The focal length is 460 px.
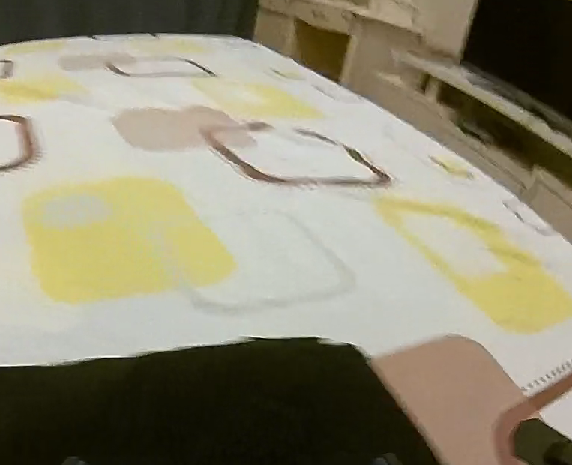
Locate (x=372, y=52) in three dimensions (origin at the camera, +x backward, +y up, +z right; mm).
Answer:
(-2182, 928, 448)

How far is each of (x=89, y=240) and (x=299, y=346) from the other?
0.23 metres

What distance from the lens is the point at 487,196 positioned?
722 mm

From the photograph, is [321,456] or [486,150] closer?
[321,456]

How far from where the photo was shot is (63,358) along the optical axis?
0.27 m

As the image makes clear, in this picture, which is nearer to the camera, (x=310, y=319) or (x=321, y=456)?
(x=321, y=456)

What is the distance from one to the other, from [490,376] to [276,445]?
229 mm

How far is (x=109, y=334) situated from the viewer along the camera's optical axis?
29.3 cm

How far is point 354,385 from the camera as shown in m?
0.24

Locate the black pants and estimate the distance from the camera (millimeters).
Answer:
(115, 444), 186 millimeters

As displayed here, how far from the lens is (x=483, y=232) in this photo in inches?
23.16

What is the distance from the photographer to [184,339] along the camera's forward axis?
1.005ft

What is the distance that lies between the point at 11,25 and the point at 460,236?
8.691 ft

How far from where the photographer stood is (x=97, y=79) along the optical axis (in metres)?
0.86

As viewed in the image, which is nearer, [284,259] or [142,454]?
[142,454]

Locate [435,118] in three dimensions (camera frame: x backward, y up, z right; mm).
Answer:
(-1861, 508, 637)

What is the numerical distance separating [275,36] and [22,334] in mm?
2790

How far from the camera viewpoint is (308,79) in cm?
116.0
